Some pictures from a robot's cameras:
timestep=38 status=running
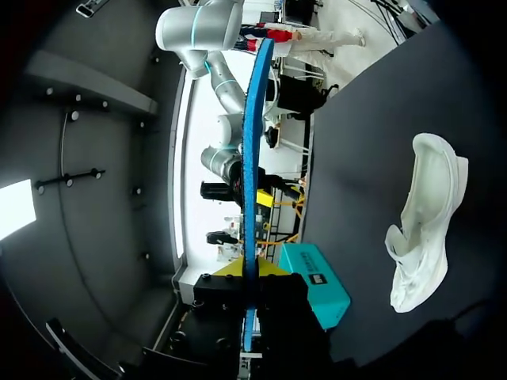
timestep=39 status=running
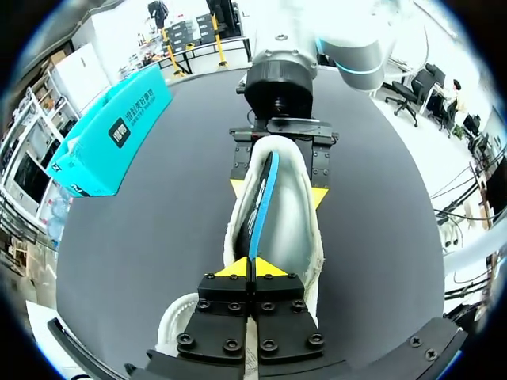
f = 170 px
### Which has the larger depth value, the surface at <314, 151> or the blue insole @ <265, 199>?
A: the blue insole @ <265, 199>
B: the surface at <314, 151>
B

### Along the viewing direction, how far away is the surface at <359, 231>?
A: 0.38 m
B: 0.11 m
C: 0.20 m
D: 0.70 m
C

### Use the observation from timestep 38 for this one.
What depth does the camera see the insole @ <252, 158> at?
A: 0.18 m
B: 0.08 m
B

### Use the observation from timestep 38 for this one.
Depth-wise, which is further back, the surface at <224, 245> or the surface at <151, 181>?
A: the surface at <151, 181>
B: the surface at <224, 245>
B

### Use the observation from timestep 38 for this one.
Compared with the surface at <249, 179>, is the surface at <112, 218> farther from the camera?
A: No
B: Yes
B

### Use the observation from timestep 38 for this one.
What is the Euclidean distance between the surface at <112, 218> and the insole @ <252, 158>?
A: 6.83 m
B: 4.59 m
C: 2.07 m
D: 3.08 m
D

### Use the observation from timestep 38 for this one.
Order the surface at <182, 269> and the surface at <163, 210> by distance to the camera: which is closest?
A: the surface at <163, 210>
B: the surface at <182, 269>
A

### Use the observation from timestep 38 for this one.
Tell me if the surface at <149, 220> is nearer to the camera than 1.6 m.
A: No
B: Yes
A

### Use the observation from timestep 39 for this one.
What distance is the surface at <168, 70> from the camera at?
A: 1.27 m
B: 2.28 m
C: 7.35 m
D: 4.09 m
B

